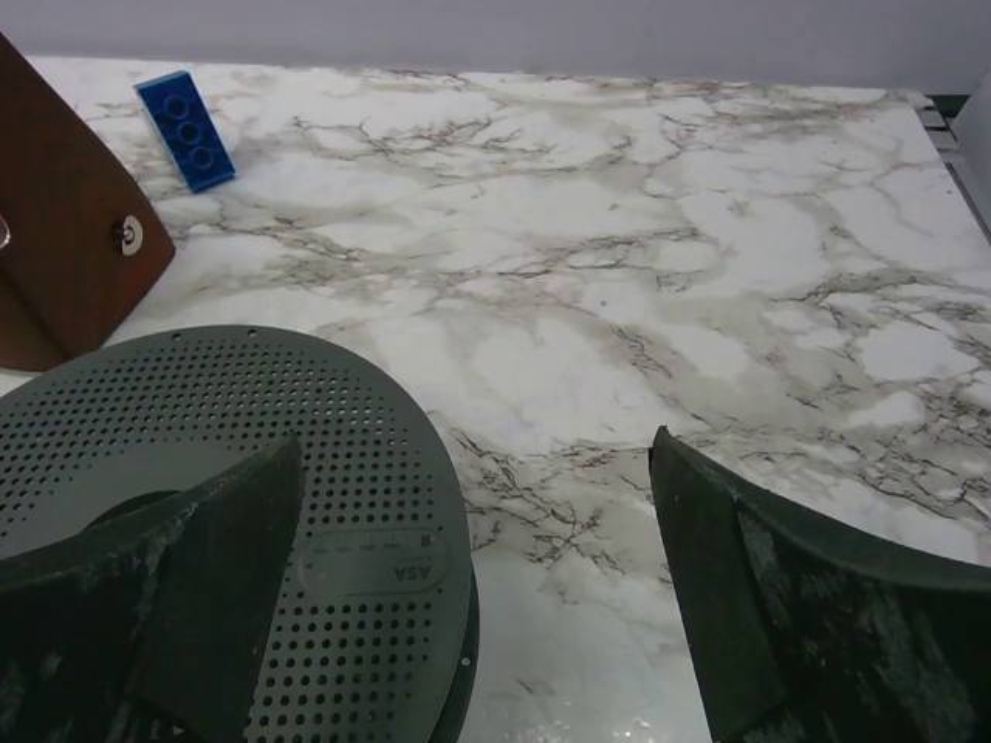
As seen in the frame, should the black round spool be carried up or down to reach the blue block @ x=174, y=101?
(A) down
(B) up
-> (B)
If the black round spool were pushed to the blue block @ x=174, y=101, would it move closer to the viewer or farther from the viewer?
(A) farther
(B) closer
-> (A)
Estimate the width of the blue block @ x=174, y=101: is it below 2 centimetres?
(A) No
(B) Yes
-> (A)
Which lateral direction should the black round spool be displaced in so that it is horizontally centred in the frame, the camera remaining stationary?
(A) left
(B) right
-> (B)
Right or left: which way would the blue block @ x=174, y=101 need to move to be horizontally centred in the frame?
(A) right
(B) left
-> (A)
